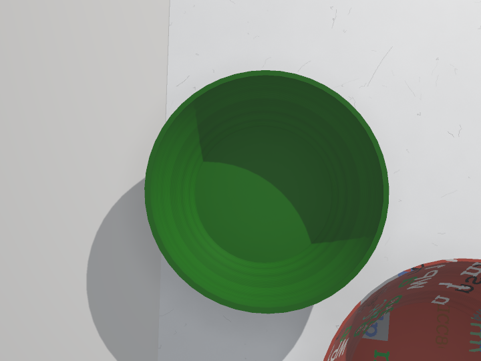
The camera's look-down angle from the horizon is 83°.
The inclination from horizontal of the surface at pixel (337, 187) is 51°.
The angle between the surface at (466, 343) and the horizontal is 0°.
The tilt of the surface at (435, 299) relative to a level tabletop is 57°.
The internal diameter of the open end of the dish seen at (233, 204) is 5 inches.
